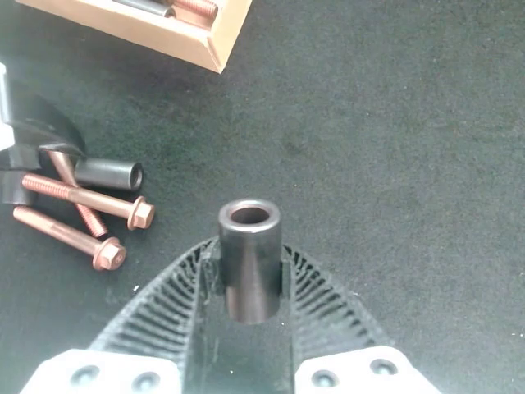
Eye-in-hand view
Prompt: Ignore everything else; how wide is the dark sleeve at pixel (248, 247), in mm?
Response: 20 millimeters.

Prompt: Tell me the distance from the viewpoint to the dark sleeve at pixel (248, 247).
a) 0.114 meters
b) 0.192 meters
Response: a

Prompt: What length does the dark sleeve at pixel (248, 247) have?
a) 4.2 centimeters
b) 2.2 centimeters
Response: a

